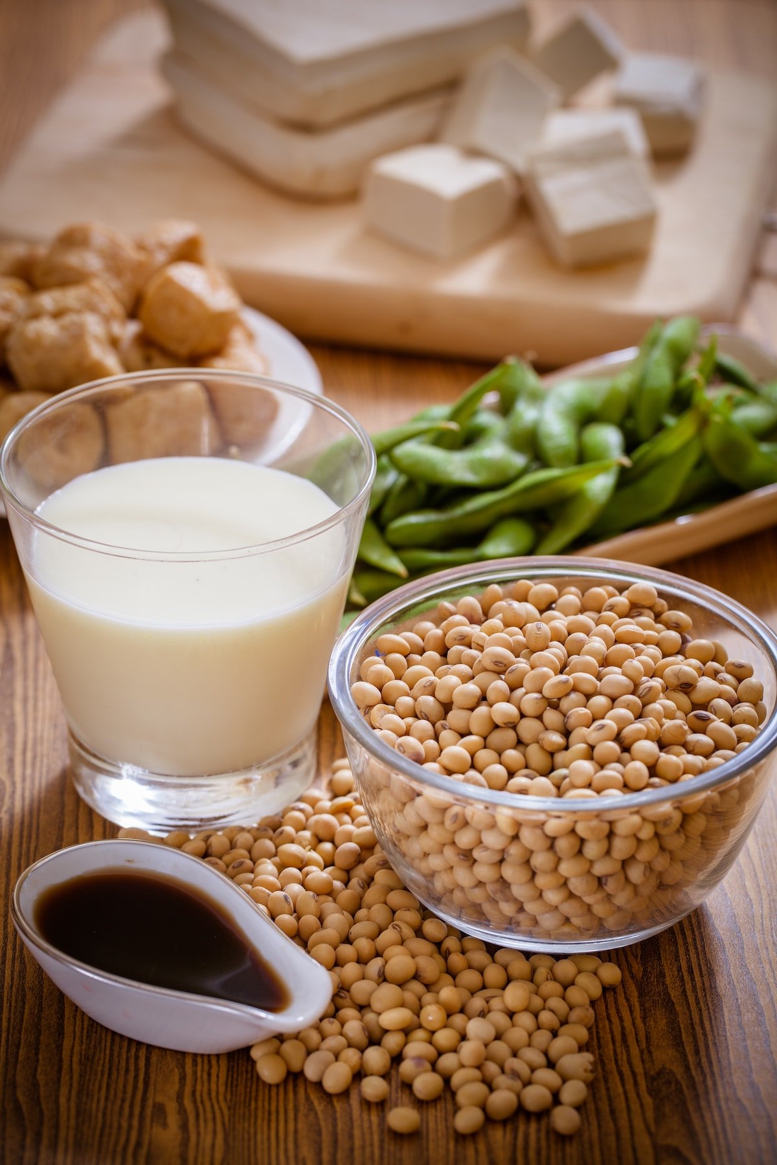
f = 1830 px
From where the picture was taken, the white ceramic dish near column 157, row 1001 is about 15.6 inches away.
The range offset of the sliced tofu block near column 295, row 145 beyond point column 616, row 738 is 10.3 inches.
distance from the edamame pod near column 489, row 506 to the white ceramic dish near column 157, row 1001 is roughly 7.2 inches
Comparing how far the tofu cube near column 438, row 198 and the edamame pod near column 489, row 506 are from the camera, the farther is the tofu cube.
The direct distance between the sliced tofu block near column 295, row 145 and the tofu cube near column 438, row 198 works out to 2.8 inches.
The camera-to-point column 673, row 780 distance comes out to 16.1 inches.
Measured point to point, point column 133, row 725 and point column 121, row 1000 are 2.8 inches apart.
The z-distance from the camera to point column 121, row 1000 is 15.7 inches.
